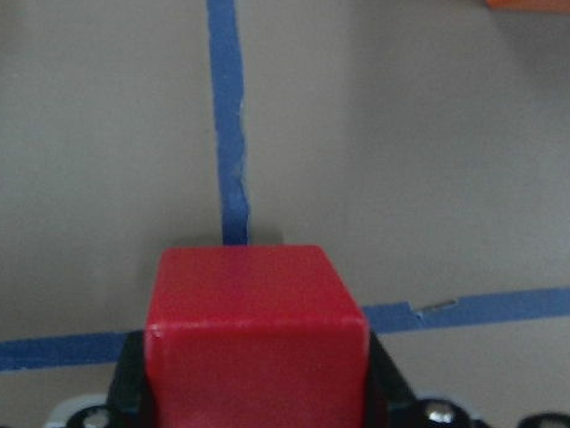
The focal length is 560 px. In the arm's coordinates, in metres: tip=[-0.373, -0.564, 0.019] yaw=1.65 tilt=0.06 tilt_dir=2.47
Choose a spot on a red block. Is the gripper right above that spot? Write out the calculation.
Red block: at (257, 333)
Spot straight below the gripper: (247, 360)
Gap right in the image ≈ -0.001 m
Gap up in the image ≈ 0.021 m
Image right, in the arm's axes = (cos(yaw), sin(yaw)) = (cos(1.65), sin(1.65)) = (-0.079, 0.997)
Image up, in the arm's axes = (-sin(yaw), cos(yaw)) = (-0.997, -0.079)
Move = gap right · image right + gap up · image up = -0.001 · (-0.079, 0.997) + 0.021 · (-0.997, -0.079) = (-0.021, -0.003) m
New position = tip + move = (-0.373, -0.564) + (-0.021, -0.003) = (-0.394, -0.567) m
Distance to move = √((-0.021)² + (-0.003)²) = 0.021 m
Lined up (within 0.02 m)? 0.021 ≥ 0.02, so no
